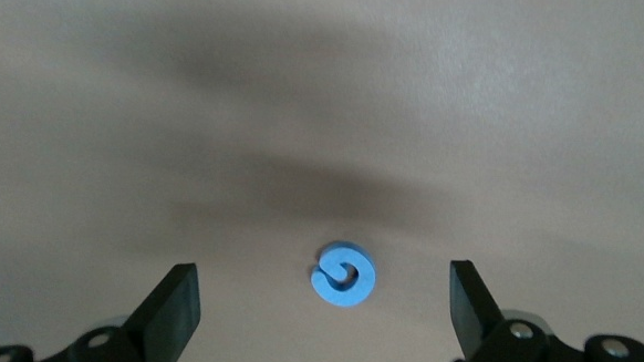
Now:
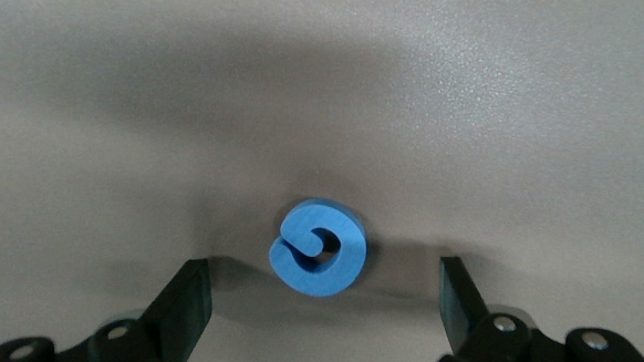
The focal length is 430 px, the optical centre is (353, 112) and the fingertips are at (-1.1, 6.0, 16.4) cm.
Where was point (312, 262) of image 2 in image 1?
[340, 284]
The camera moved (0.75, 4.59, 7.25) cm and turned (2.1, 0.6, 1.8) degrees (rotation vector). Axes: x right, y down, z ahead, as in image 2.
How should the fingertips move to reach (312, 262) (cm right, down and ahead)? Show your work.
In image 1: (340, 284)
Lens distortion: small
Corrected for the turn = (340, 284) rotated by (-2.1, -0.6, -1.8) degrees = (341, 303)
Parallax in y = 303 - 262 = 41 px
Pixels from centre = 303 - 112 = 191 px
Depth = (focal length * move down - pixels from centre * move ahead) / parallax = (430 * 4.59 - 191 * 7.25) / 41 = (1973.7 - 1384.75) / 41 = 588.95 / 41 = 14.4 cm
Right of the camera = (x - centre x) * depth / focal length = (312 - 353) * 14.4 / 430 = -1.4 cm
Down from the camera = (y - centre y) * depth / focal length = (262 - 112) * 14.4 / 430 = 5.0 cm
From the fingertips = (right, down, depth) - fingertips = (-1.4, 5.0, 14.4) - (-1.1, 6.0, 16.4) = (-0.3, -1.0, -2.0) cm
Would the fingertips close on that exact spot? maybe
